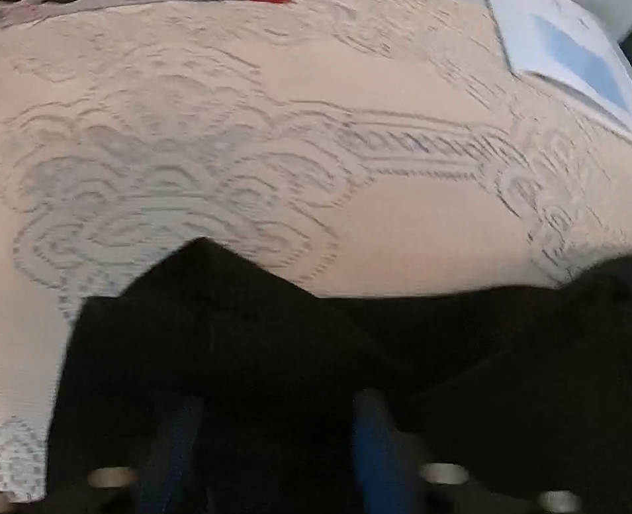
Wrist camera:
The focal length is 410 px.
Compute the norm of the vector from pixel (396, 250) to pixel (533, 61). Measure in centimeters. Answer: 20.2
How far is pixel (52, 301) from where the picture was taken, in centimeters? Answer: 12.9
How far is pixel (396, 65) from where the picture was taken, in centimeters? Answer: 20.9
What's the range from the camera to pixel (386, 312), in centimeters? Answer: 15.5
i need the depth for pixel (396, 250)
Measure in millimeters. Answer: 166
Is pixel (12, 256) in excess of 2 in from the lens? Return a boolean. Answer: True
